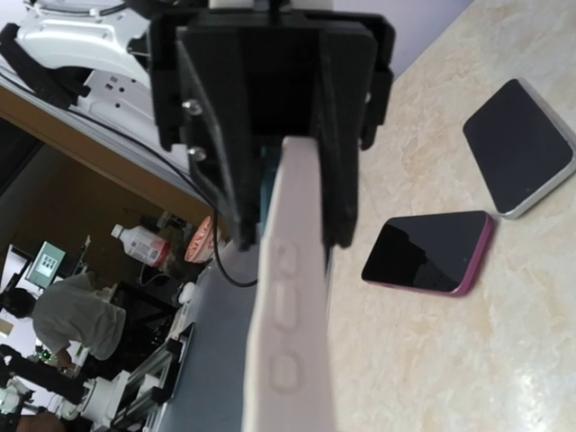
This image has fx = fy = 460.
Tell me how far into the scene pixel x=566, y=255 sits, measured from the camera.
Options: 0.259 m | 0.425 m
0.259 m
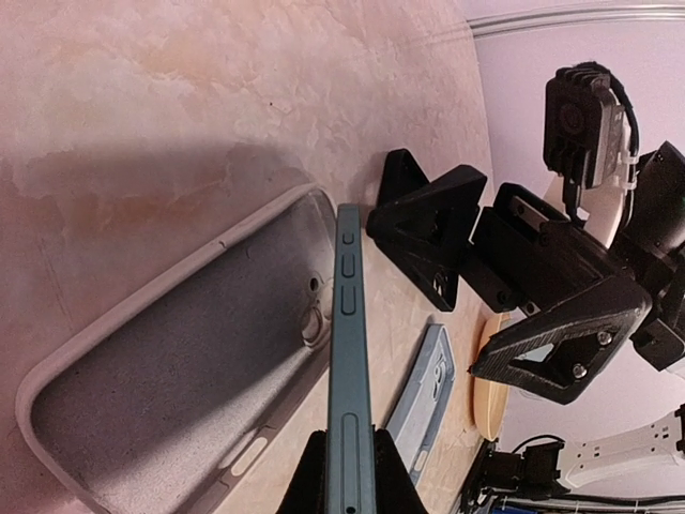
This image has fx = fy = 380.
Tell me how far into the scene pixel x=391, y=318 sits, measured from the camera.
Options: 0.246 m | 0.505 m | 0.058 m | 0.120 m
0.246 m
